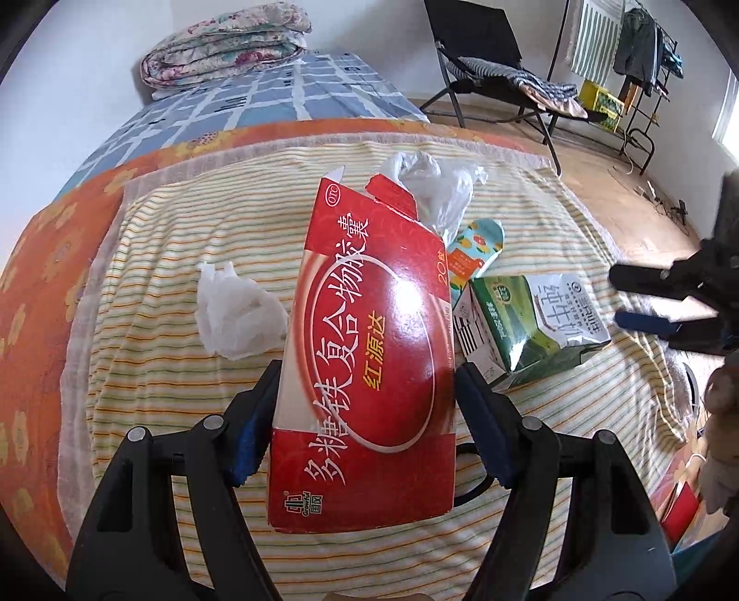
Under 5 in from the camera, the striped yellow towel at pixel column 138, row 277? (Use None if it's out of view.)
No.
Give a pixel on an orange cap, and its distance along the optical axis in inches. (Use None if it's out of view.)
None
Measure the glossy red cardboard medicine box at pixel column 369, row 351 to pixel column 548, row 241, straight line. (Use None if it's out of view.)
10.3 in.
